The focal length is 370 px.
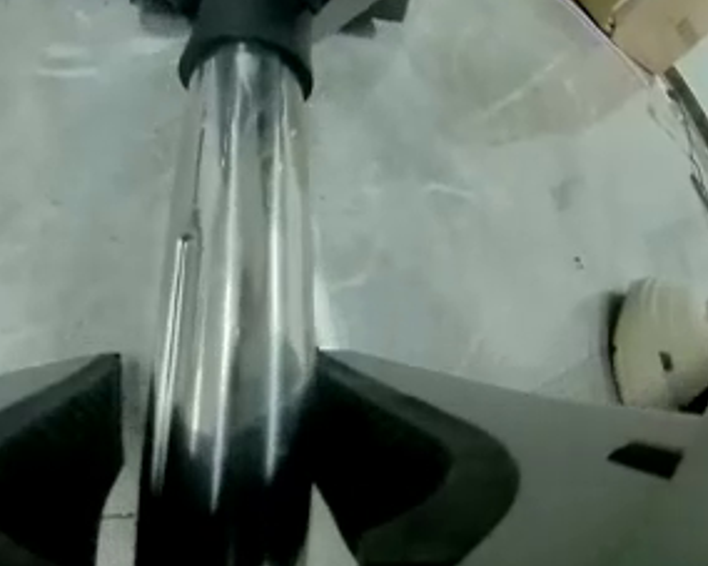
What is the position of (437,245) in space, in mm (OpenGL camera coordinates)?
(42, 18, -201)

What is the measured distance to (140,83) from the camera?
126 millimetres

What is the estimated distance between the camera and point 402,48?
24.9cm

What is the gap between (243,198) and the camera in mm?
94

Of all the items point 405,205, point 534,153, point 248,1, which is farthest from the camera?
point 534,153

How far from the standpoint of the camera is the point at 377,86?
0.215 metres

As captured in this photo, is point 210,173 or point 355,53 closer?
point 210,173

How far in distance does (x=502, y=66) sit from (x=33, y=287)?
1.353ft

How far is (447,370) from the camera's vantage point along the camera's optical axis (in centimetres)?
18.3

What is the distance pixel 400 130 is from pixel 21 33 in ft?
0.678

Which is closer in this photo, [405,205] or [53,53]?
[53,53]

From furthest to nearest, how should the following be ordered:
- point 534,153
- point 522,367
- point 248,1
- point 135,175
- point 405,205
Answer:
1. point 534,153
2. point 522,367
3. point 405,205
4. point 135,175
5. point 248,1

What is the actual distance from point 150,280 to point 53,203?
0.044 m

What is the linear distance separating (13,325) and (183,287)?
0.059 m

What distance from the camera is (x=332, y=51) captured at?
203 millimetres

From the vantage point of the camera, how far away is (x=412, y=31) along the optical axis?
10.57 inches

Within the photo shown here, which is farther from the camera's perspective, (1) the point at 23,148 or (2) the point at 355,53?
(2) the point at 355,53

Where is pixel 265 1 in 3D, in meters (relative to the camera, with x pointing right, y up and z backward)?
(-0.021, 0.082, -0.090)

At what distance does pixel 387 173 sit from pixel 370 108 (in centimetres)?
4.3

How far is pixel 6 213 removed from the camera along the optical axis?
87mm

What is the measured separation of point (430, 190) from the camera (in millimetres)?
210

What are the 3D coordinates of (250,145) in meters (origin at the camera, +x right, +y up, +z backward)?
(-0.027, 0.037, -0.097)

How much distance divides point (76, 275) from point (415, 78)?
9.43 inches
